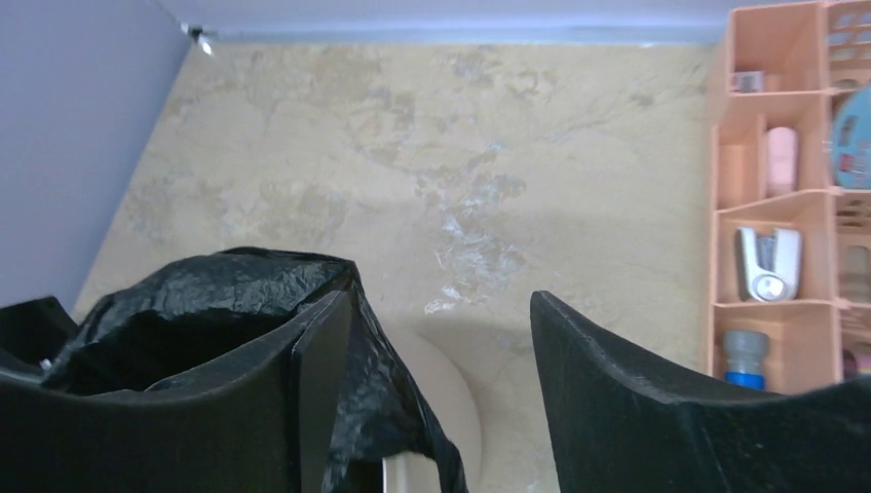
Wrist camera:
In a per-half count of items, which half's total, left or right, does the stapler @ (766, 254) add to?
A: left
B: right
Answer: B
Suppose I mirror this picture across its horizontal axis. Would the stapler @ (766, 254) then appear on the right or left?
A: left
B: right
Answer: B
